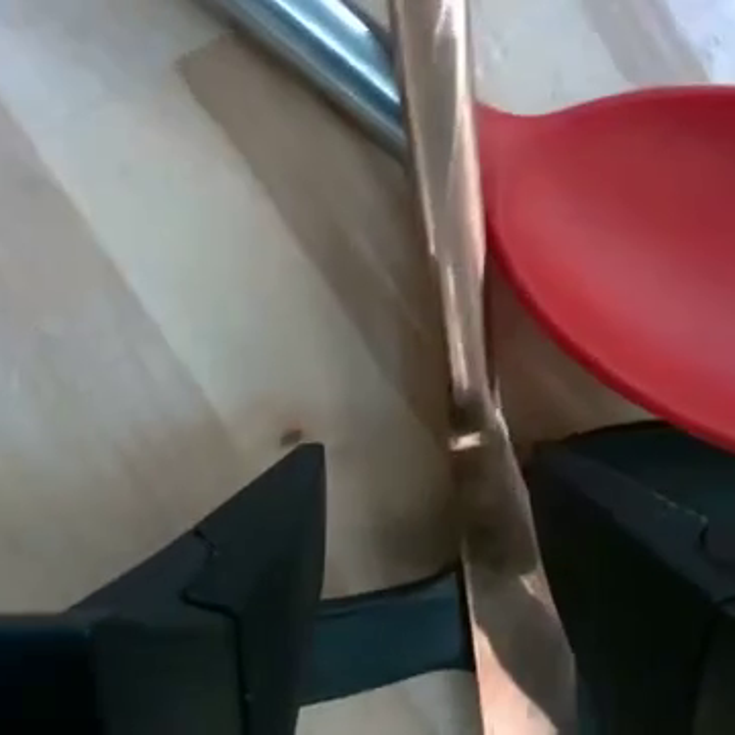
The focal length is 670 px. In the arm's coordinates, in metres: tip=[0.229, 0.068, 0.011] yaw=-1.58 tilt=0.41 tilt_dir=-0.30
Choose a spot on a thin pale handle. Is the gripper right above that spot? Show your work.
Thin pale handle: at (456, 307)
Where the gripper would land: (415, 458)
Offset right in the image ~ 0.004 m
Offset up in the image ~ 0.028 m
Image right, in the arm's axes = (cos(yaw), sin(yaw)) = (cos(-1.58), sin(-1.58)) = (-0.009, -1.000)
Image up, in the arm's axes = (-sin(yaw), cos(yaw)) = (1.000, -0.009)
Move = offset right * image right + offset up * image up = 0.004 * (-0.009, -1.000) + 0.028 * (1.000, -0.009) = (0.028, -0.004) m
Target = tip + move = (0.229, 0.068) + (0.028, -0.004) = (0.257, 0.064) m
Length of the move = sqrt(0.028**2 + (-0.004)**2) = 0.028 m
Lined up (within 0.02 m)? 0.028 >= 0.02, so no
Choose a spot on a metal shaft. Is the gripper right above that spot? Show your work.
Metal shaft: at (311, 50)
Where the gripper would land: (415, 458)
Offset right in the image ~ -0.022 m
Offset up in the image ~ 0.080 m
Image right, in the arm's axes = (cos(yaw), sin(yaw)) = (cos(-1.58), sin(-1.58)) = (-0.009, -1.000)
Image up, in the arm's axes = (-sin(yaw), cos(yaw)) = (1.000, -0.009)
Move = offset right * image right + offset up * image up = -0.022 * (-0.009, -1.000) + 0.080 * (1.000, -0.009) = (0.080, 0.021) m
Target = tip + move = (0.229, 0.068) + (0.080, 0.021) = (0.309, 0.089) m
Length of the move = sqrt(0.080**2 + 0.021**2) = 0.083 m
Lined up (within 0.02 m)? 0.083 >= 0.02, so no
